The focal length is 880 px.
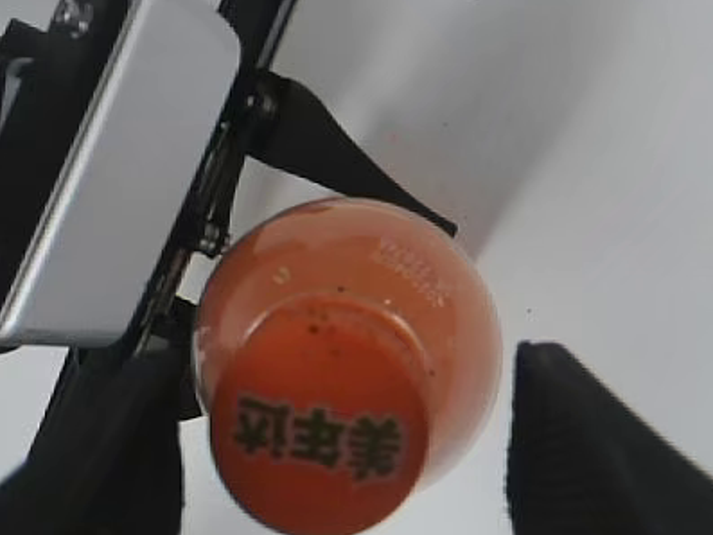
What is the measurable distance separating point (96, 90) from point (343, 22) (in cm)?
20.8

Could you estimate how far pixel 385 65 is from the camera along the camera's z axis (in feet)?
1.14

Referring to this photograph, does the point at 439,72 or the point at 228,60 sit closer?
the point at 228,60

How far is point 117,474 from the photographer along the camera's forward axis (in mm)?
92

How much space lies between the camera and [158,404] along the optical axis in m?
0.11

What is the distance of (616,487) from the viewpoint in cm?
8.4

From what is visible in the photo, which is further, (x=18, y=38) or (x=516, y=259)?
(x=516, y=259)

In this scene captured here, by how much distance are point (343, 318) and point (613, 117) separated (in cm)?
25.4

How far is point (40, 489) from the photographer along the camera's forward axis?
8.5 cm

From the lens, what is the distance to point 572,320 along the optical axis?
34.9 centimetres

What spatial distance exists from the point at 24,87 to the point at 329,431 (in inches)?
3.69

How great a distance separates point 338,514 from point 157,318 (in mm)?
144

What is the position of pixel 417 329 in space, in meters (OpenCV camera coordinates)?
(0.009, 0.010, 0.136)

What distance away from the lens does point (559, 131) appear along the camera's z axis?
0.34 meters

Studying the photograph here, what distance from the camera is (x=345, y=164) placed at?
0.25m

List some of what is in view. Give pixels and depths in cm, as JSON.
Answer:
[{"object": "cap", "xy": [325, 437], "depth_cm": 11.6}]

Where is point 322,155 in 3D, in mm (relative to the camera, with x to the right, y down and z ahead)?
(-10, -31, 245)
